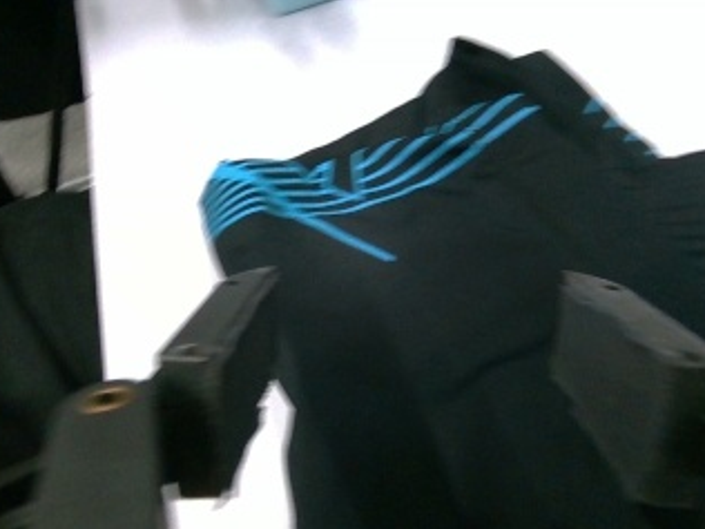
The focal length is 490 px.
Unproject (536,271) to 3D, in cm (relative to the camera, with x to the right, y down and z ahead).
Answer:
(6.0, 0.2, 15.6)

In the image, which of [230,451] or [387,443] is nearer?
[230,451]

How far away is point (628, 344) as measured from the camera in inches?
2.87

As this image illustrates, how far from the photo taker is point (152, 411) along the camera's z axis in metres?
0.062

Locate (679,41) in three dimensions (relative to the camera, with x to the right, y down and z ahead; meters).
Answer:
(0.164, -0.112, 0.237)

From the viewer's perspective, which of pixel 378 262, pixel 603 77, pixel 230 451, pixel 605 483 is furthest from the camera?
pixel 603 77

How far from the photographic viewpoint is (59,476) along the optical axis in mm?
52

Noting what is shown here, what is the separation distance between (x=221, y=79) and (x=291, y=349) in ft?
0.623

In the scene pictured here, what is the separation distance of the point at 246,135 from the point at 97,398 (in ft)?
0.645

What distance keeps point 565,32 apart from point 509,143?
0.121 m

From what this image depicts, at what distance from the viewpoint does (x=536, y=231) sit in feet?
0.536

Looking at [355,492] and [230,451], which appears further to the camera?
[355,492]

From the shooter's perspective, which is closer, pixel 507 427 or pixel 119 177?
pixel 507 427

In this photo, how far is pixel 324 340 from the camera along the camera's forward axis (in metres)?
0.146

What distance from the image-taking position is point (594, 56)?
0.239 m

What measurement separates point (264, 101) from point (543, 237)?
0.539ft

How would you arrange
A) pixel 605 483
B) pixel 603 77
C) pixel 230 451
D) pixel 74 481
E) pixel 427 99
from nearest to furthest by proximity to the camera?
pixel 74 481
pixel 230 451
pixel 605 483
pixel 427 99
pixel 603 77

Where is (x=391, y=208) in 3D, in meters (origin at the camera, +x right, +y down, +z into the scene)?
(0.015, -0.021, 0.183)

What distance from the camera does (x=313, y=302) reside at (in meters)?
0.155

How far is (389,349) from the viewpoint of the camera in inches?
5.76

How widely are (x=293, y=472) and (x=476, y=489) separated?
4.7 centimetres

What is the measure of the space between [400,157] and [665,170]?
0.314 feet

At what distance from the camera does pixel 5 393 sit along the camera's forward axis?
0.877 feet
